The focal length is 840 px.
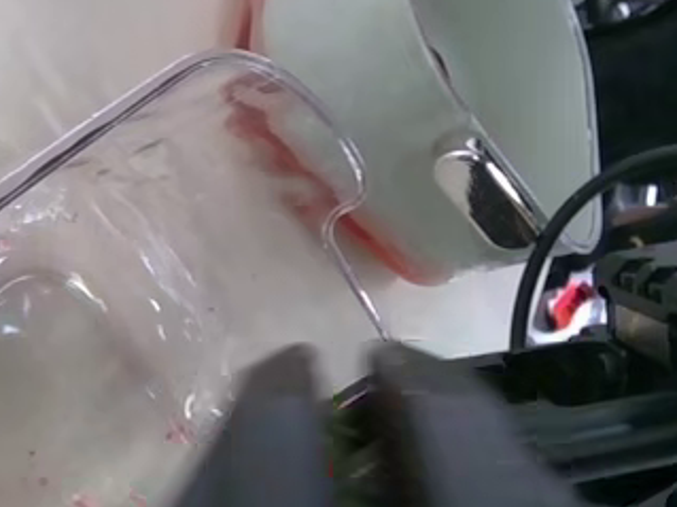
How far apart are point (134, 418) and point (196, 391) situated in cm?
2.5

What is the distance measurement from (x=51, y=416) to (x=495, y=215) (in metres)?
0.148

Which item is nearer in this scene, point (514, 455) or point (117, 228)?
point (514, 455)

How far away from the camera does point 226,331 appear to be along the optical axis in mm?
250

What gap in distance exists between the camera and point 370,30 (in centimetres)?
25.4

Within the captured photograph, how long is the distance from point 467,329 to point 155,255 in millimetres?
197

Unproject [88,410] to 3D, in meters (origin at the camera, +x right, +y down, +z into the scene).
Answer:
(-0.062, 0.039, 0.202)

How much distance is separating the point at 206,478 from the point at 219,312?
7.08 inches

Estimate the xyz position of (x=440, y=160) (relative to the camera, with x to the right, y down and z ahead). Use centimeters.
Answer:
(3.1, -2.8, 26.2)

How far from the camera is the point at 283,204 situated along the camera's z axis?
0.297 metres

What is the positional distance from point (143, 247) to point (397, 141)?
0.087 m

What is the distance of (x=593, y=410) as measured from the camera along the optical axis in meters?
0.121

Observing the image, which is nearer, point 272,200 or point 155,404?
point 155,404

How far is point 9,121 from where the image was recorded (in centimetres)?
20.4

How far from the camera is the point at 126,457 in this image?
20.8 cm

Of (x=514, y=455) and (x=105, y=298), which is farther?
(x=105, y=298)

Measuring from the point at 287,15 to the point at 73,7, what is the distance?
0.223ft

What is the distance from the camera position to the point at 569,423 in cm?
11.8

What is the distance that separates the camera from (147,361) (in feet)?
0.731

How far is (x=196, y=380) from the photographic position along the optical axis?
0.773ft

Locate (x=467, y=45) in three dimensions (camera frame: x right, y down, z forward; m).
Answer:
(0.061, -0.098, 0.410)

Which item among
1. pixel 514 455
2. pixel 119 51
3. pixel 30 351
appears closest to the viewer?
pixel 514 455

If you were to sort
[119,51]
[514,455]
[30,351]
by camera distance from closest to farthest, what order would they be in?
[514,455], [30,351], [119,51]
